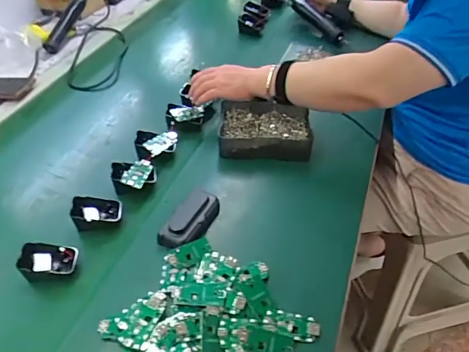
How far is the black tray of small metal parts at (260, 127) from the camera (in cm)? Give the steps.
Edge pixels: (219, 130), (313, 134)
Actual span ≈ 17.0 cm
Span in pixels = √((313 - 219)² + (134 - 130)²) = 94 px
Focal length ≈ 420 px
Distance = focal length × actual span / span in pixels = 420 × 17.0 / 94 = 76.0 cm
